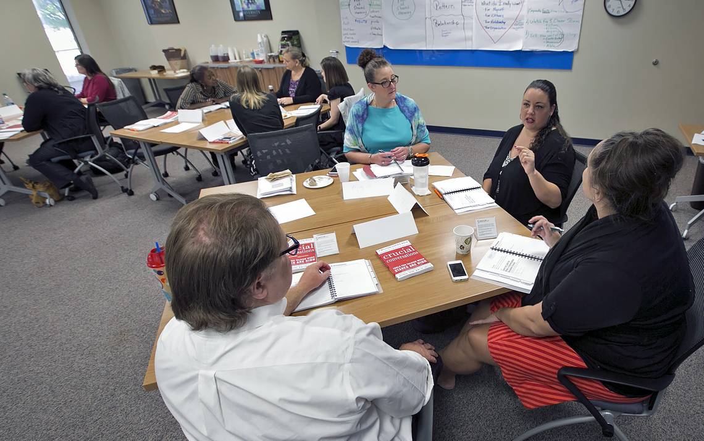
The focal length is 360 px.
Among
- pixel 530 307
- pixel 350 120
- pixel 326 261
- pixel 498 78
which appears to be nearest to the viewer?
pixel 530 307

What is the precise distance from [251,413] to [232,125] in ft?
10.6

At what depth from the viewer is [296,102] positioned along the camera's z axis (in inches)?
165

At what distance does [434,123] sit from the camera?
16.8 ft

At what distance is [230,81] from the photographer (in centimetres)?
643

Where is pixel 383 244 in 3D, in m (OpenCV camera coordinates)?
(0.14, 0.11, 1.55)

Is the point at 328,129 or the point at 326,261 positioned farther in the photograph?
the point at 328,129

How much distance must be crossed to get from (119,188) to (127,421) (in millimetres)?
3388

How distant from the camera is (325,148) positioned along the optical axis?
3.55 meters

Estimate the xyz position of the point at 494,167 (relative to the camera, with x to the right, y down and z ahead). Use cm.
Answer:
(86, -32, 215)

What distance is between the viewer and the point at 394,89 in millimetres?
2350

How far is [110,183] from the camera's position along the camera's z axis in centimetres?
450

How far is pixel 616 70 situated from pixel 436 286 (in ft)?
13.0

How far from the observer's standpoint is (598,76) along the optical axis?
388cm

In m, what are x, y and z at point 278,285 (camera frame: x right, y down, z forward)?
(-0.18, 0.16, 0.86)

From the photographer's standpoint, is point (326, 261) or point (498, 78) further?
point (498, 78)

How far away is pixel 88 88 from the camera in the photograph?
5.10 meters

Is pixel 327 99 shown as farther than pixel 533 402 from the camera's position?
Yes

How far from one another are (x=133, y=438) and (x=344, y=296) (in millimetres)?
1338

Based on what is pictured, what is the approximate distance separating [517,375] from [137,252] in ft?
9.99

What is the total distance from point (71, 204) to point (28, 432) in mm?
3010

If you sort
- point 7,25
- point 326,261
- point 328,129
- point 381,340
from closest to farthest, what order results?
1. point 381,340
2. point 326,261
3. point 328,129
4. point 7,25

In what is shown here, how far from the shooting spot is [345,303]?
1266 mm
